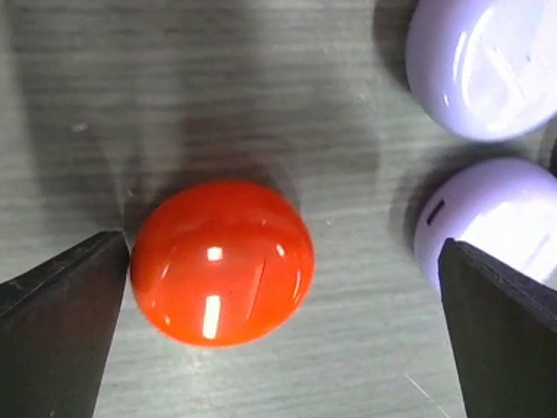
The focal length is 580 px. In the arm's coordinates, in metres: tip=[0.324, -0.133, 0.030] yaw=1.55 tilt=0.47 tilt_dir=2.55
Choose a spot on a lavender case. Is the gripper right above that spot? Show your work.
Lavender case: pixel (510, 219)
Where the gripper would land: (280, 246)
Offset right in the picture ≈ 0.066 m
Offset up in the picture ≈ 0.001 m
Picture right, in the arm's axes = (cos(yaw), sin(yaw)) = (cos(1.55), sin(1.55)) = (0.021, 1.000)
Picture up, in the arm's axes = (-sin(yaw), cos(yaw)) = (-1.000, 0.021)
Move = offset right × picture right + offset up × picture up = 0.066 × (0.021, 1.000) + 0.001 × (-1.000, 0.021) = (0.000, 0.066) m
Goal = tip + move = (0.324, -0.133) + (0.000, 0.066) = (0.324, -0.067) m
Length of the move = √(0.000² + 0.066²) = 0.066 m
Lined up (within 0.02 m)? 0.066 ≥ 0.02, so no
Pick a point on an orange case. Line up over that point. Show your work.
Orange case: pixel (220, 261)
Where the gripper would land: (280, 246)
Offset right in the picture ≈ -0.016 m
Offset up in the picture ≈ 0.004 m
Picture right, in the arm's axes = (cos(yaw), sin(yaw)) = (cos(1.55), sin(1.55)) = (0.021, 1.000)
Picture up, in the arm's axes = (-sin(yaw), cos(yaw)) = (-1.000, 0.021)
Move = offset right × picture right + offset up × picture up = -0.016 × (0.021, 1.000) + 0.004 × (-1.000, 0.021) = (-0.004, -0.016) m
Goal = tip + move = (0.324, -0.133) + (-0.004, -0.016) = (0.320, -0.149) m
Length of the move = √((-0.004)² + (-0.016)²) = 0.016 m
Already lined up (within 0.02 m)? 0.016 < 0.02, so yes
